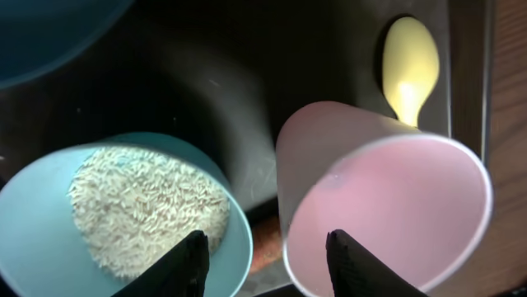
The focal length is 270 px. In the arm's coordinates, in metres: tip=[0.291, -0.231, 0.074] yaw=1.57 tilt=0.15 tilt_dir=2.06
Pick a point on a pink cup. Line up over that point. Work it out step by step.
Pink cup: at (365, 168)
Spot straight below the gripper: (247, 156)
Gap right in the picture ≈ 0.066 m
Gap up in the picture ≈ -0.002 m
Picture right, in the arm's axes = (cos(yaw), sin(yaw)) = (cos(1.57), sin(1.57)) = (0.001, 1.000)
Picture up, in the arm's axes = (-sin(yaw), cos(yaw)) = (-1.000, 0.001)
Move = gap right · picture right + gap up · picture up = 0.066 · (0.001, 1.000) + (-0.002) · (-1.000, 0.001) = (0.002, 0.066) m
Target = tip + move = (0.291, -0.231) + (0.002, 0.066) = (0.293, -0.165) m
Distance to move = √(0.002² + 0.066²) = 0.066 m
Lined up to begin with (within 0.02 m)? 0.066 ≥ 0.02, so no
